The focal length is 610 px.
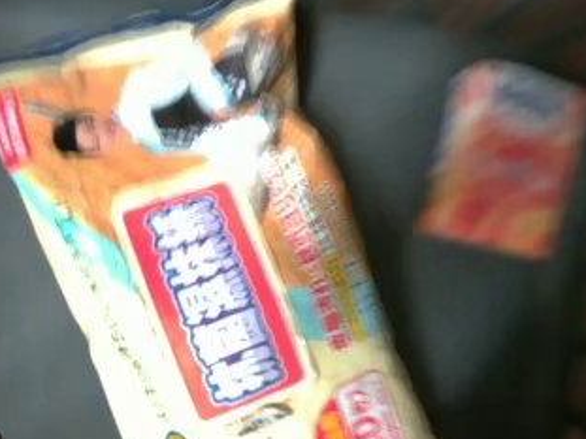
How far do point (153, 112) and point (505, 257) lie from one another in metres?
0.162

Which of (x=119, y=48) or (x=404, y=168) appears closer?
(x=119, y=48)

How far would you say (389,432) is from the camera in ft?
0.756

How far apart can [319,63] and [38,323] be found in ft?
0.509

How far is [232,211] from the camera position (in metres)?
0.224

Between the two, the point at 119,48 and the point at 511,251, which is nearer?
the point at 119,48

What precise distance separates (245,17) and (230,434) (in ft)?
0.494

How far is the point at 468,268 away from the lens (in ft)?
0.881

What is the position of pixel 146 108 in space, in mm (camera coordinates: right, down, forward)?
(-55, -41, 230)

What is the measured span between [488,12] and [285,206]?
0.104m

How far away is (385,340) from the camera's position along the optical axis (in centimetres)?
23.2

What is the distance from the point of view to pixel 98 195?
0.220 metres

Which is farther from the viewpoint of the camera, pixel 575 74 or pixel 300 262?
pixel 575 74

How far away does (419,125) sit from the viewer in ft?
0.857

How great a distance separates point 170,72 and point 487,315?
0.169m

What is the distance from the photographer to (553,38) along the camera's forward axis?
247 mm

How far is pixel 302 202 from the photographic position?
0.742 ft

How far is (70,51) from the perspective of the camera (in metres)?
0.231

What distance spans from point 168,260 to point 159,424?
6.0cm

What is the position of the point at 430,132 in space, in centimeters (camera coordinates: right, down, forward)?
(5.8, -3.7, 26.2)

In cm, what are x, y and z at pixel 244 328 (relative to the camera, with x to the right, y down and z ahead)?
(-1.8, 3.9, 21.9)
